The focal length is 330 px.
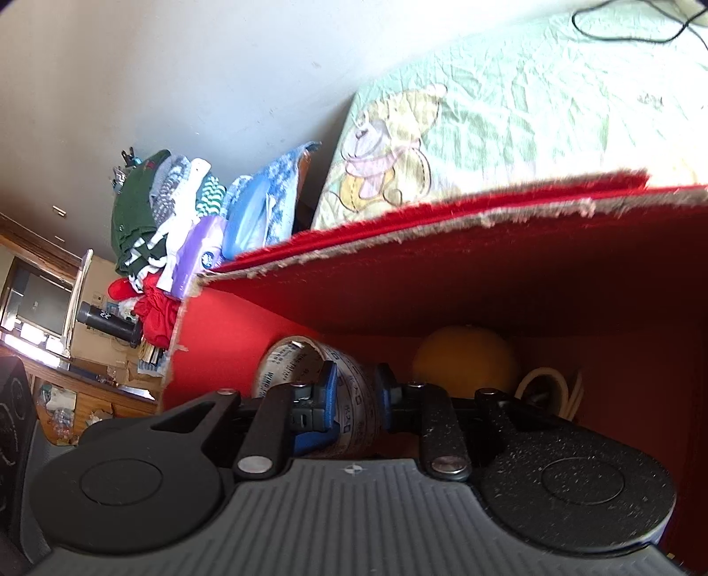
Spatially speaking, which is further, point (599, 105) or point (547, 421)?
point (599, 105)

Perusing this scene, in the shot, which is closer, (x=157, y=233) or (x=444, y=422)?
(x=444, y=422)

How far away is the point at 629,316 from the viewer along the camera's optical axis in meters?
0.116

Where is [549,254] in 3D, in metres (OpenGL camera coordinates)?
(0.063, 0.011, -0.093)

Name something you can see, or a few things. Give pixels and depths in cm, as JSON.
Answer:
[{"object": "box", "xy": [486, 274], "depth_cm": 11.8}, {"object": "bear-print bedcover", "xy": [509, 110], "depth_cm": 26.6}]

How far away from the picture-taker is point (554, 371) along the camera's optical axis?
0.126 meters

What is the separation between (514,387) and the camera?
15.1 centimetres

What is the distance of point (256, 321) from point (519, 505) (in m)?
0.230

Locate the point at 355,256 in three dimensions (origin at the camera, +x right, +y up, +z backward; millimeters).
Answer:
(0, 12, -125)

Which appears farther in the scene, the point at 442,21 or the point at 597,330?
the point at 442,21

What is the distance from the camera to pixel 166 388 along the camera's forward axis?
7.24 inches

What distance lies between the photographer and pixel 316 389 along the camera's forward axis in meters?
0.104

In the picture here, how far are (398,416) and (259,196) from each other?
19.32 inches

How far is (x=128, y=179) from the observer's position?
0.555 m

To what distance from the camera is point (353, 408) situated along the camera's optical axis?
199mm

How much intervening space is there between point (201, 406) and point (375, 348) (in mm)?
186

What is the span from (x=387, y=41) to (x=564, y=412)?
1.661 ft

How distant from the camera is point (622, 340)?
14.3 centimetres
